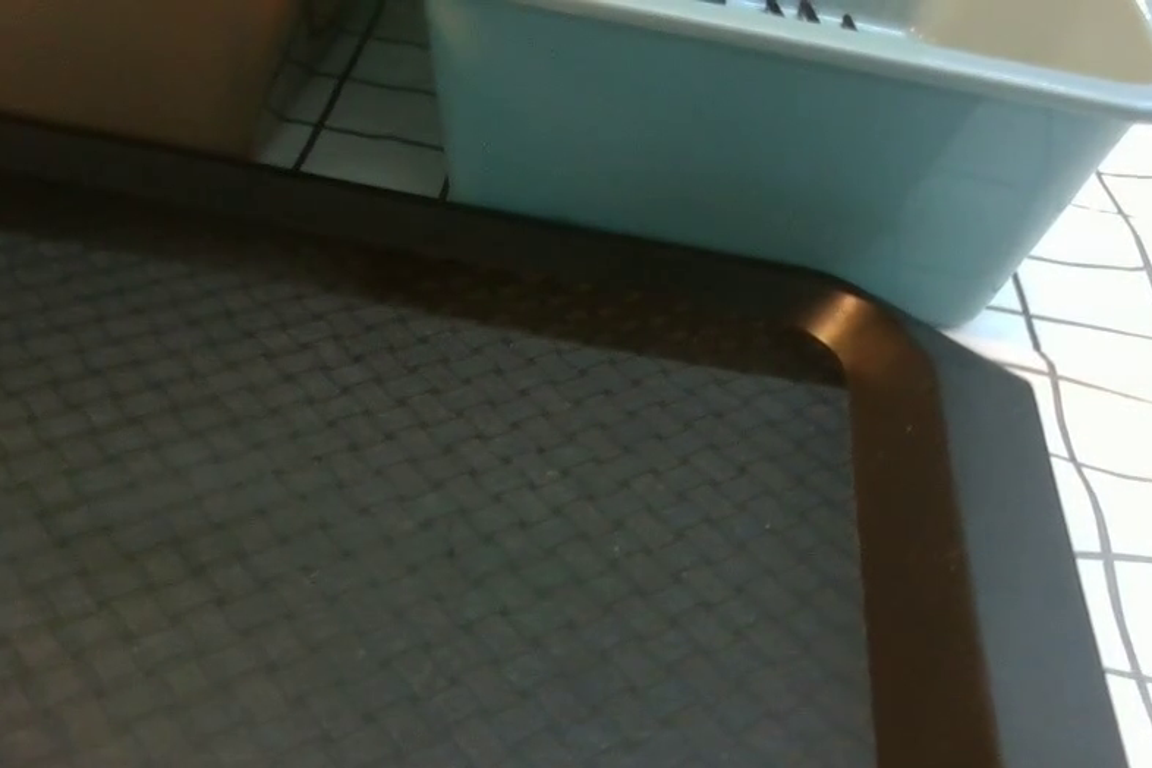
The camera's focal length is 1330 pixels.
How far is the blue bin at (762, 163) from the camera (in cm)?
33.8
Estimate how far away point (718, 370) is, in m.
0.33
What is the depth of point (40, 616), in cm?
24.6
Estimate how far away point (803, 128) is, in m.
0.33
